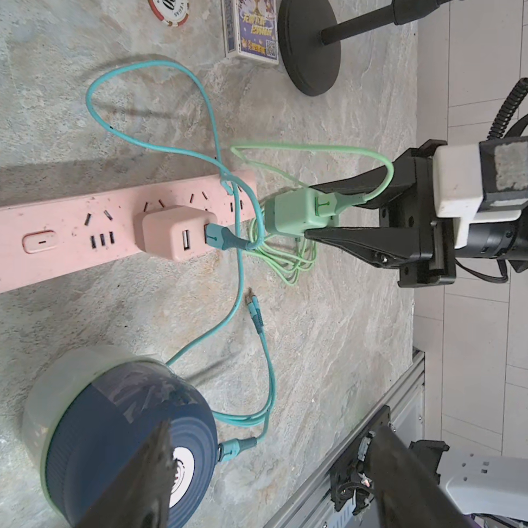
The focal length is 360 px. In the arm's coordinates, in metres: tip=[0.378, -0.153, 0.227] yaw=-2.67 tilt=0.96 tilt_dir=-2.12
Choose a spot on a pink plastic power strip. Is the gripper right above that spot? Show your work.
Pink plastic power strip: pixel (16, 246)
Going straight down, the gripper lands at: (17, 312)
Gap right in the picture ≈ -0.007 m
Gap up in the picture ≈ 0.041 m
Picture right, in the arm's axes = (cos(yaw), sin(yaw)) = (cos(-2.67), sin(-2.67)) = (-0.891, -0.454)
Picture up, in the arm's axes = (-sin(yaw), cos(yaw)) = (0.454, -0.891)
Move = gap right × picture right + gap up × picture up = -0.007 × (-0.891, -0.454) + 0.041 × (0.454, -0.891) = (0.025, -0.033) m
Goal = tip + move = (0.378, -0.153) + (0.025, -0.033) = (0.403, -0.186) m
Length of the move = √(0.025² + (-0.033)²) = 0.041 m
Lined up (within 0.02 m)? 0.041 ≥ 0.02, so no
